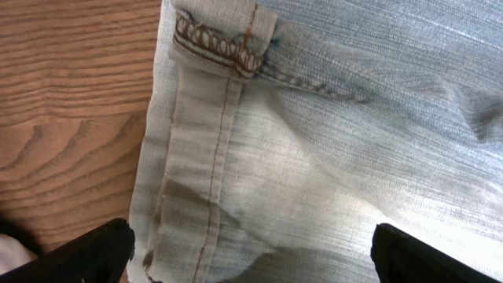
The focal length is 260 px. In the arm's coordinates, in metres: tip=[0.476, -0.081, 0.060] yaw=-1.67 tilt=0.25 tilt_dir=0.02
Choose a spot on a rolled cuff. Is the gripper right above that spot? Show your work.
Rolled cuff: at (218, 43)
Going straight down, the gripper lands at: (254, 175)
Error right in the image ≈ -0.020 m
Error up in the image ≈ 0.075 m
Image right, in the arm's axes = (cos(yaw), sin(yaw)) = (cos(-1.67), sin(-1.67)) = (-0.099, -0.995)
Image up, in the arm's axes = (-sin(yaw), cos(yaw)) = (0.995, -0.099)
Move = error right × image right + error up × image up = -0.020 × (-0.099, -0.995) + 0.075 × (0.995, -0.099) = (0.077, 0.012) m
Goal = tip + move = (0.476, -0.081) + (0.077, 0.012) = (0.553, -0.069) m
Distance to move = √(0.077² + 0.012²) = 0.078 m
Lined up (within 0.02 m)? 0.078 ≥ 0.02, so no
